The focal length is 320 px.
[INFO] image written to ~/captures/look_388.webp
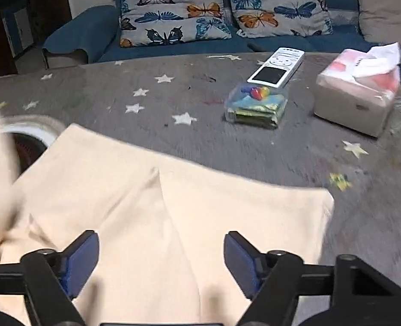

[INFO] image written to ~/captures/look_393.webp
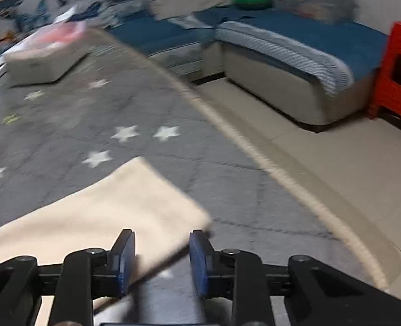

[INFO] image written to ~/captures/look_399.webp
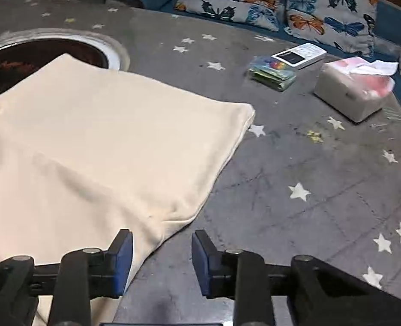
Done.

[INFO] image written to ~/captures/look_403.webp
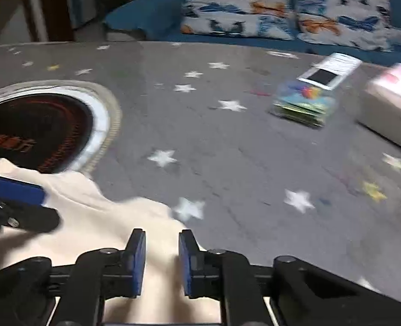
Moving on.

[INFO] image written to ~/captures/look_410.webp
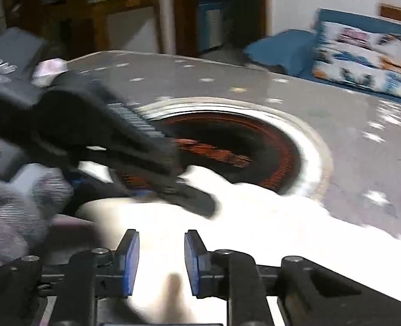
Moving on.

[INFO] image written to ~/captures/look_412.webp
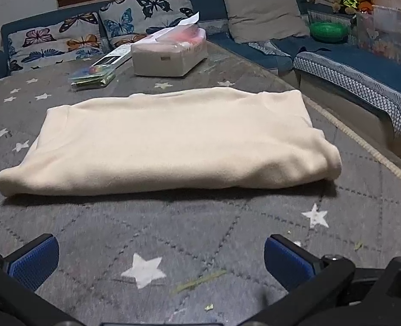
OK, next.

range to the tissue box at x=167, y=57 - 18.1 inches
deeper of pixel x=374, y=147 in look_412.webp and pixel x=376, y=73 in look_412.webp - Pixel x=376, y=73 in look_412.webp
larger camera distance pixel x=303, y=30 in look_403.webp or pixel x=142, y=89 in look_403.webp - Pixel x=303, y=30 in look_403.webp
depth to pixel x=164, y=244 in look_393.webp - 6.7 inches
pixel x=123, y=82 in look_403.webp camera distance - 16.7 inches
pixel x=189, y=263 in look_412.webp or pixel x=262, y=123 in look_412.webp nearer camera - Pixel x=189, y=263 in look_412.webp
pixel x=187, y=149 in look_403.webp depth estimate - 11.9 inches
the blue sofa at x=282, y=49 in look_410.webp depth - 57.0 inches
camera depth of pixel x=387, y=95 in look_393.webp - 53.0 inches
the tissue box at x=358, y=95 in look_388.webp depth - 12.3 inches
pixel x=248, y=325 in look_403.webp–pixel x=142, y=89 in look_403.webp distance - 15.0 inches
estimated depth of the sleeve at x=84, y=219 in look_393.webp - 7.1 inches
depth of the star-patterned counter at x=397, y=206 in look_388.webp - 9.6 inches
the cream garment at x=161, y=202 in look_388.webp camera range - 8.9 inches
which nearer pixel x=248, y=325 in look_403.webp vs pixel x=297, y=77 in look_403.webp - Pixel x=248, y=325 in look_403.webp
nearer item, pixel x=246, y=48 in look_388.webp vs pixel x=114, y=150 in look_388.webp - Pixel x=114, y=150 in look_388.webp
